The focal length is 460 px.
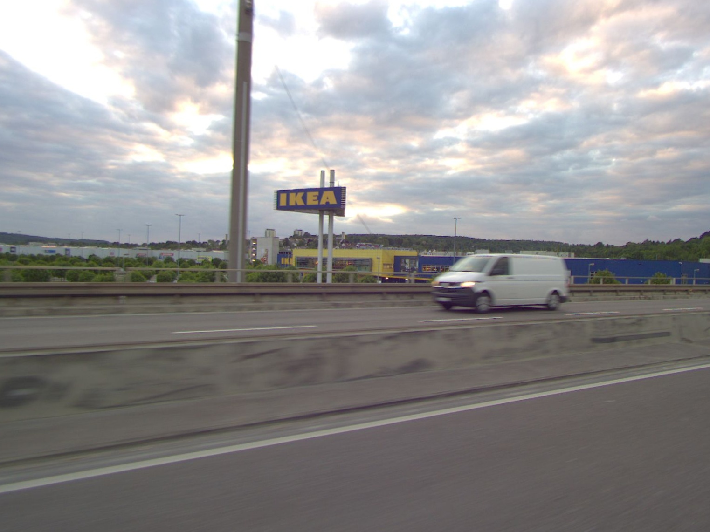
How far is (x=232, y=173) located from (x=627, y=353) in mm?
16039

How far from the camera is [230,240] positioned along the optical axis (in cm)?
1955

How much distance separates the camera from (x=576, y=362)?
7.17 metres

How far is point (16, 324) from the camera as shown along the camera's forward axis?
969 centimetres

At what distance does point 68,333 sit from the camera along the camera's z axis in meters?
8.54

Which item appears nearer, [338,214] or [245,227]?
[245,227]

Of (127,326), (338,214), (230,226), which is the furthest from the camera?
(338,214)

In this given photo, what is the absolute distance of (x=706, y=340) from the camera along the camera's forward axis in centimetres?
970

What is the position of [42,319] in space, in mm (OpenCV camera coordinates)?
(-7175, 1190, 10734)

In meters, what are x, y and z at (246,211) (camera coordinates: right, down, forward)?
(-4.57, -2.22, 19.66)

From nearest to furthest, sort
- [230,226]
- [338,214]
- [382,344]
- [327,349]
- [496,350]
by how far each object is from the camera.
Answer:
[327,349] → [382,344] → [496,350] → [230,226] → [338,214]

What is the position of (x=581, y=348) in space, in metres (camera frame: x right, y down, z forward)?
(3.94, 1.38, 7.86)

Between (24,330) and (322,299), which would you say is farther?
(322,299)

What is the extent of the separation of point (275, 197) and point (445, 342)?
71.1 m

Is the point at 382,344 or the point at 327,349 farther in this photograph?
the point at 382,344

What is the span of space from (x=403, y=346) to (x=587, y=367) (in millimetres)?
3039

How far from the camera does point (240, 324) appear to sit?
10320 millimetres

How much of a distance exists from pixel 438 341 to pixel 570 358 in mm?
2604

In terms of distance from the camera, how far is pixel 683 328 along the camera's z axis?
9.59 meters

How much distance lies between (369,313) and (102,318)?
271 inches

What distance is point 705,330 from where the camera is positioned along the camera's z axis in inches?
396

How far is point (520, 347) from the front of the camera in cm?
715

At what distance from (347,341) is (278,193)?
7141 cm
